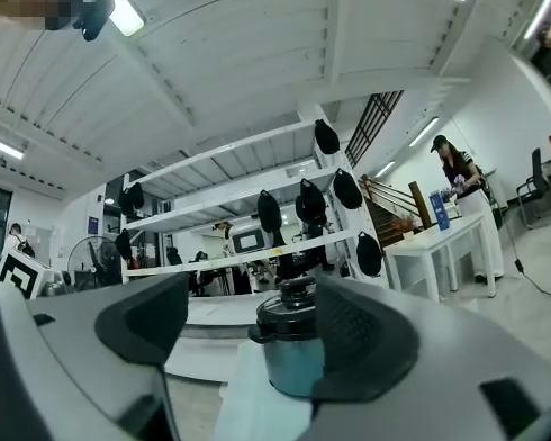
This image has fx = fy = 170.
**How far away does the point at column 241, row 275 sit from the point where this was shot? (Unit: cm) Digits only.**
260.8

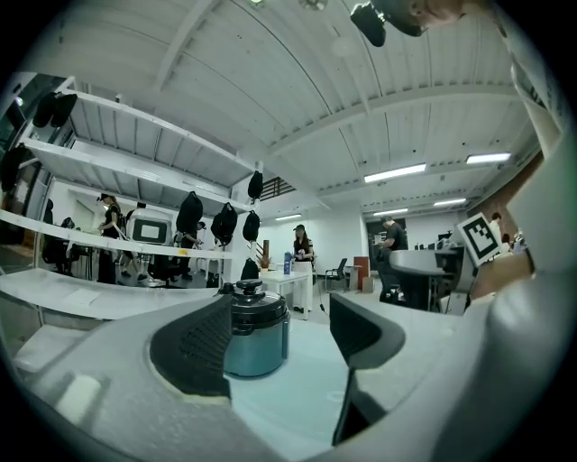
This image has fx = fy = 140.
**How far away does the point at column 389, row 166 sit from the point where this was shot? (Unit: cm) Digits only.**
247.1

